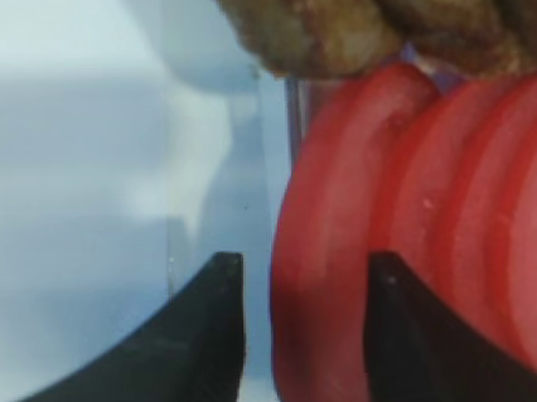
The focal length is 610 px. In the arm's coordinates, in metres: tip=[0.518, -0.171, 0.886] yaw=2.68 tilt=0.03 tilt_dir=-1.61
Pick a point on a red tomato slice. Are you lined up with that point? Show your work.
Red tomato slice: pixel (323, 228)
Going straight down, the gripper lands at: (306, 298)
Error right in the picture ≈ 0.003 m
Error up in the picture ≈ 0.018 m
Picture right, in the arm's axes = (cos(yaw), sin(yaw)) = (cos(2.68), sin(2.68)) = (-0.895, 0.445)
Picture up, in the arm's axes = (-sin(yaw), cos(yaw)) = (-0.445, -0.895)
Move = error right × picture right + error up × picture up = 0.003 × (-0.895, 0.445) + 0.018 × (-0.445, -0.895) = (-0.011, -0.015) m
Target = tip + move = (0.518, -0.171) + (-0.011, -0.015) = (0.507, -0.186) m
Length of the move = √((-0.011)² + (-0.015)²) = 0.019 m
Lined up (within 0.02 m)? 0.019 < 0.02, so yes
